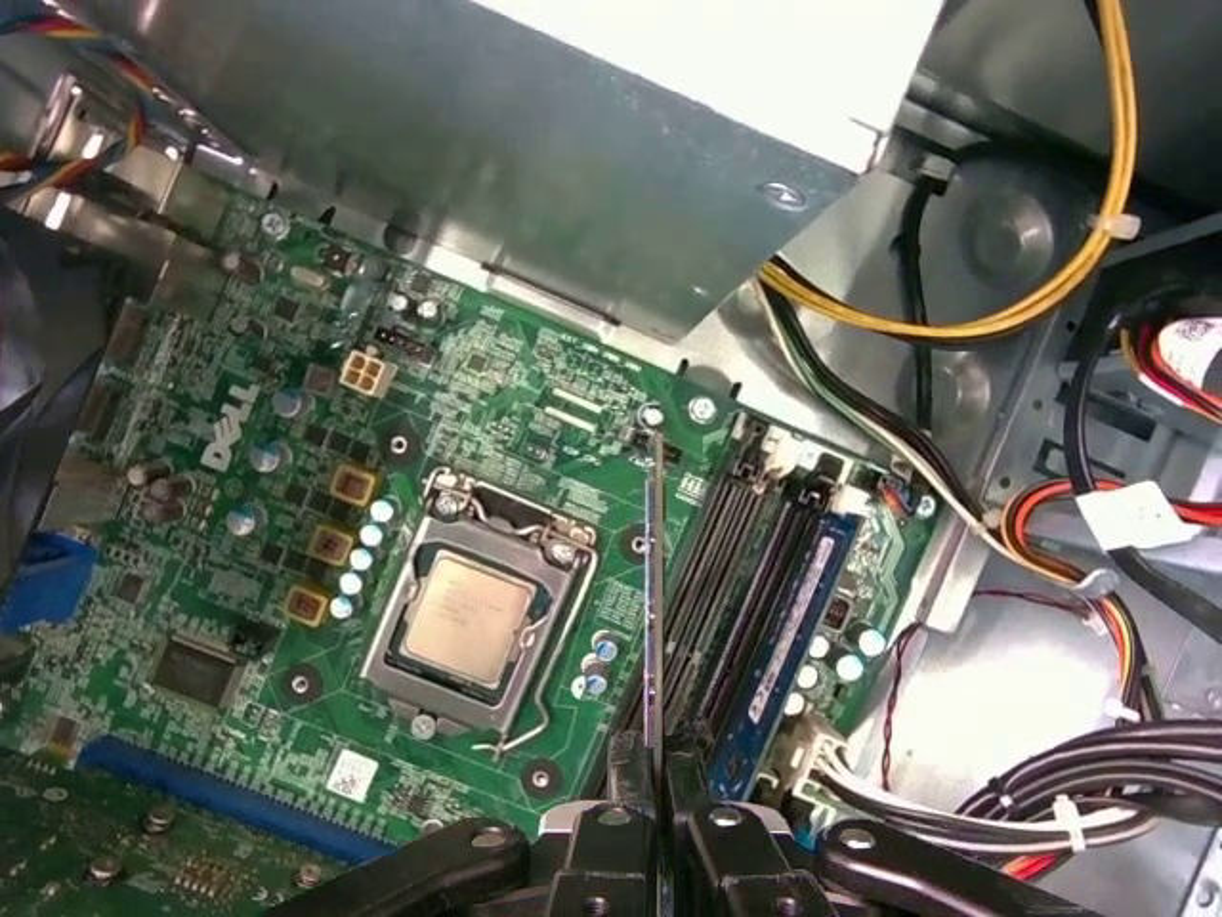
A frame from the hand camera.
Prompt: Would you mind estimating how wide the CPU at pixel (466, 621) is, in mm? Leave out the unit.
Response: 31

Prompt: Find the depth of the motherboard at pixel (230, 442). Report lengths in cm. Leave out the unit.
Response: 21.6

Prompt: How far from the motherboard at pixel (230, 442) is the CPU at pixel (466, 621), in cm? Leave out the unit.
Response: 8.5

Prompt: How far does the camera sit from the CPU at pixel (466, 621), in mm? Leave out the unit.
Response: 214

